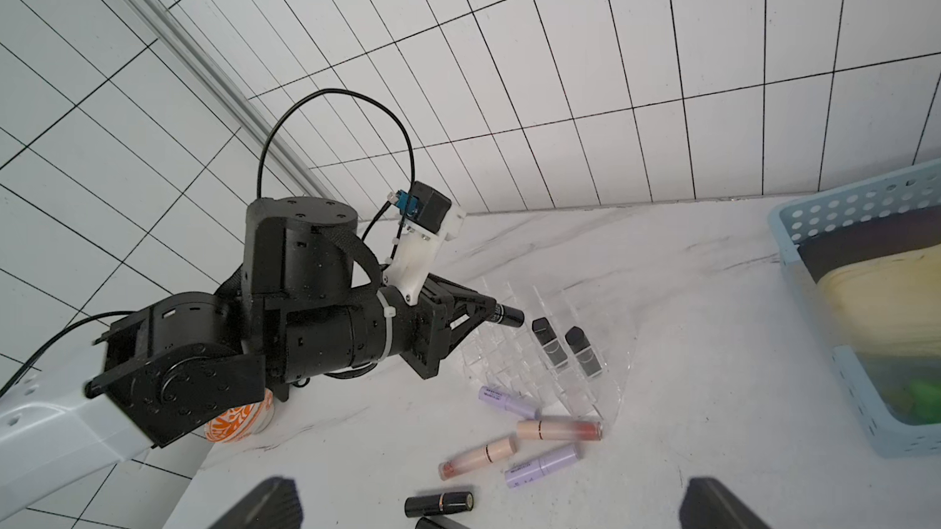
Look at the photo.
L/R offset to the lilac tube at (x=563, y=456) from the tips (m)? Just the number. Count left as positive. -0.07
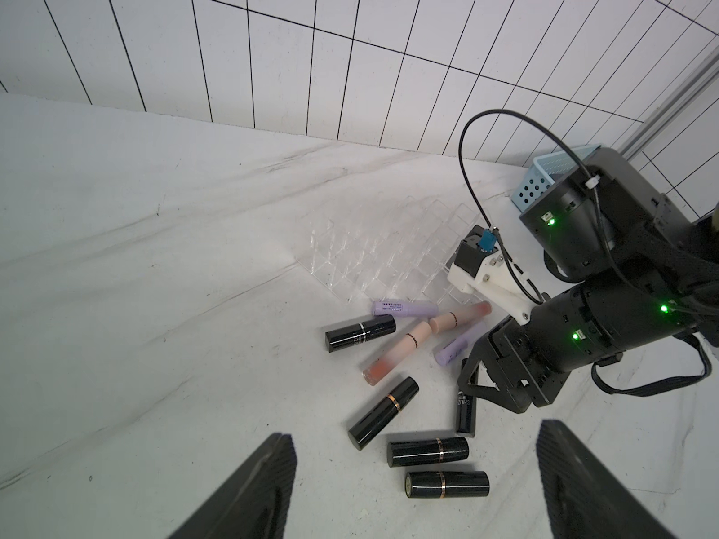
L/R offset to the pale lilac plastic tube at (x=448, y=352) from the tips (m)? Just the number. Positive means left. -0.06
